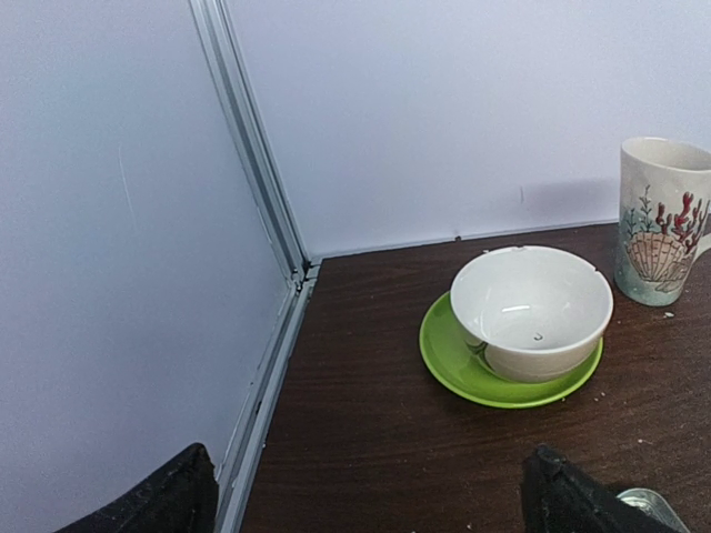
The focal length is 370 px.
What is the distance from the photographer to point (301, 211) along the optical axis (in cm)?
49.1

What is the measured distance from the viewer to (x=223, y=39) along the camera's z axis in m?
0.35

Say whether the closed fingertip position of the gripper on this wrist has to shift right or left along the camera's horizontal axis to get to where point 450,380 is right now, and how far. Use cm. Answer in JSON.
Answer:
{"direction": "right", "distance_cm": 6.3}

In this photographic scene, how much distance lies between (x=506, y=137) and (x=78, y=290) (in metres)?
0.45

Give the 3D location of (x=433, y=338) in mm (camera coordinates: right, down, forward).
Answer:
(58, 51, 308)

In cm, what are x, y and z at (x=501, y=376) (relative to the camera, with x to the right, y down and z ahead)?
(9.6, 7.0, 24.3)

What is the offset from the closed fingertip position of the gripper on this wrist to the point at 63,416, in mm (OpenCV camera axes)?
(-173, 27, 63)

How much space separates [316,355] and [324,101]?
28.9 cm

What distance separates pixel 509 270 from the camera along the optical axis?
0.951 ft

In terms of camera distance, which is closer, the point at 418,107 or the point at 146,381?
the point at 146,381

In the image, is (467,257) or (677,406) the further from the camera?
(467,257)

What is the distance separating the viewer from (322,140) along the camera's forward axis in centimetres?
43.5

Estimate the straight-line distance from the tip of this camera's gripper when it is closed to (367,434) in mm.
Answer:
176

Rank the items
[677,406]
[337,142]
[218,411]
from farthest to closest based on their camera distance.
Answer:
[337,142] > [218,411] > [677,406]

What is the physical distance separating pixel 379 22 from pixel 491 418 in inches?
15.94

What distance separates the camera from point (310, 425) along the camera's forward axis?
0.27m

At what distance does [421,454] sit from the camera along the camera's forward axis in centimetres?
23.4

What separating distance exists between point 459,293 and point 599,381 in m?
0.13

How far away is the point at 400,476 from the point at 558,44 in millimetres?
459

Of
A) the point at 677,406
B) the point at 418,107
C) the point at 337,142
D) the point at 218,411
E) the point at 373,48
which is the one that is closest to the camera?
the point at 677,406

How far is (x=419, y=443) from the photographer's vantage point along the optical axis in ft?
0.79

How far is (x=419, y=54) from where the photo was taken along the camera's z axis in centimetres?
36.6

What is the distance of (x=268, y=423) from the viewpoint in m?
0.28

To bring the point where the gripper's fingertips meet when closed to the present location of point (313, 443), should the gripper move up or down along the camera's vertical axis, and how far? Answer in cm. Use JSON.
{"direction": "down", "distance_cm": 7.1}

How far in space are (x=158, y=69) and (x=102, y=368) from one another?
0.852ft

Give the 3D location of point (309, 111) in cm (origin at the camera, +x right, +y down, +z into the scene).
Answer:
(-6.6, -19.9, 41.6)

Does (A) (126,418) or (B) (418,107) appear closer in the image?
(A) (126,418)
